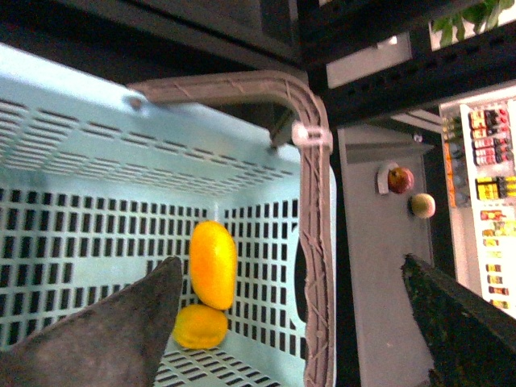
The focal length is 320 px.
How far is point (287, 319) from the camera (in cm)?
40.4
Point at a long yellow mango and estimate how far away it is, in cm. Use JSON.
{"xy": [214, 264], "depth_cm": 42.5}
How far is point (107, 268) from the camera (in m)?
0.382
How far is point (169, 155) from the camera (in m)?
0.305
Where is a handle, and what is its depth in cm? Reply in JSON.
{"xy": [314, 243], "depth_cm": 17.3}
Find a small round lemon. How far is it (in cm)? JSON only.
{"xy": [200, 326], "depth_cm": 41.5}
